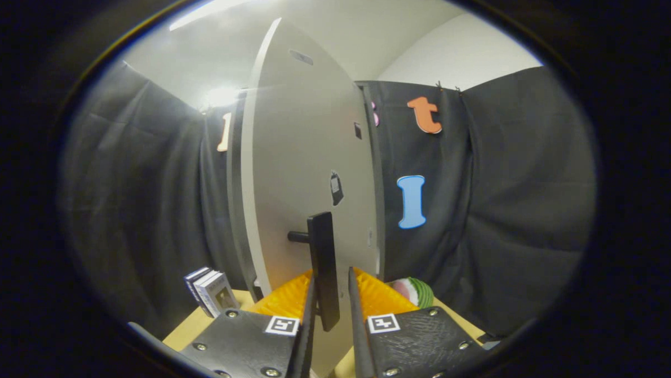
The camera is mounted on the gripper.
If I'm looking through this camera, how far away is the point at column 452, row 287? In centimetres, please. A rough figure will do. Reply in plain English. The picture puts the point at column 452, row 287 at a depth of 84 centimeters.
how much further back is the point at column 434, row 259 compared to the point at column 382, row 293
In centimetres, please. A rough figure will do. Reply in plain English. The range offset of the point at column 434, row 259 beyond the point at column 382, row 293 is 74 centimeters.
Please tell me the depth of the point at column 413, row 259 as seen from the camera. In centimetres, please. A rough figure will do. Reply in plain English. Measured from the camera, the point at column 413, row 259 is 85 centimeters away.
